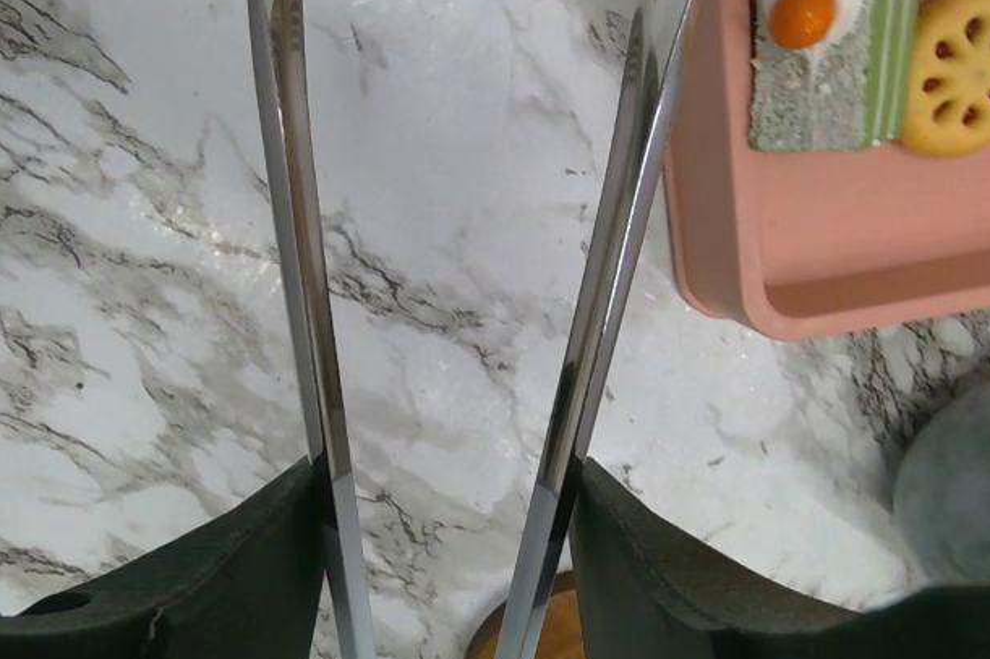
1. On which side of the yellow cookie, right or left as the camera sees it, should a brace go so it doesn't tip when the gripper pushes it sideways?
right
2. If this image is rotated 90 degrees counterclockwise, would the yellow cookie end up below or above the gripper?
above
